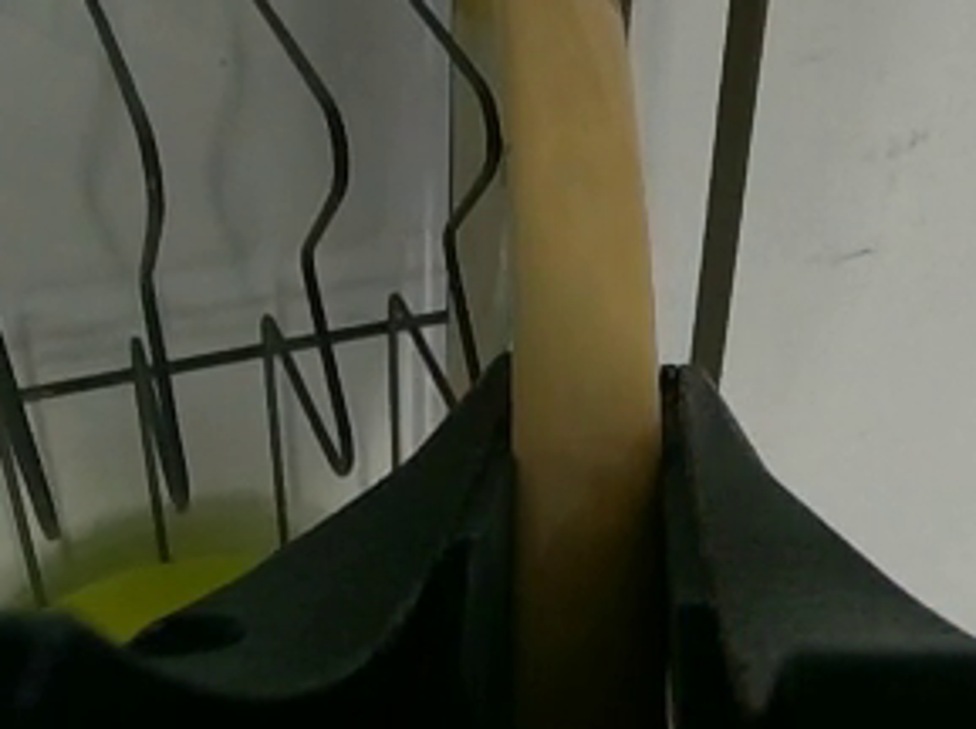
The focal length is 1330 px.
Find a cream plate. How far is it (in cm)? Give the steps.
Pixel: (562, 180)
Endpoints: (511, 439), (659, 430)
Apparent span = sqrt((659 - 511)^2 + (439 - 430)^2) = 148 px
Real span ≈ 1.3 cm
Distance = focal length * real span / apparent span = 1330 * 1.3 / 148 = 11.7 cm
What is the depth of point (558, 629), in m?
0.105
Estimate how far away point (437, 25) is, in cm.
31.5
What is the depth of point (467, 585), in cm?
8.4
